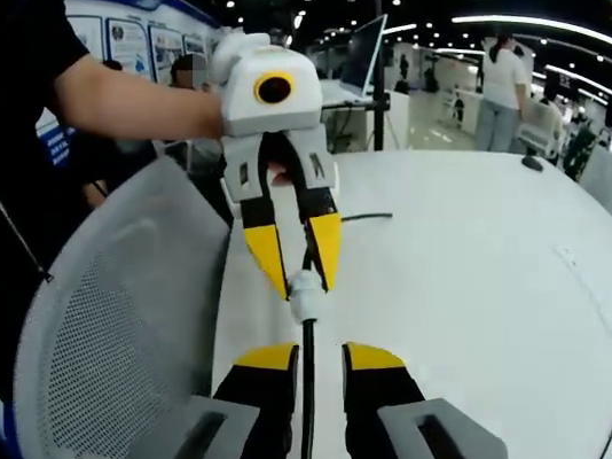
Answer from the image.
Which object has the greater depth, the gland at (303, 287) or pixel (493, 222)?
a. the gland at (303, 287) b. pixel (493, 222)
=> b
Which object has the greater depth, pixel (183, 49) or pixel (183, 113)?
a. pixel (183, 49) b. pixel (183, 113)
=> a
Which object has the greater depth, pixel (177, 339) or pixel (209, 208)?
a. pixel (209, 208) b. pixel (177, 339)
=> a
Need depth of pixel (157, 129) from the camera.
a. 24 cm b. 58 cm c. 37 cm
=> a
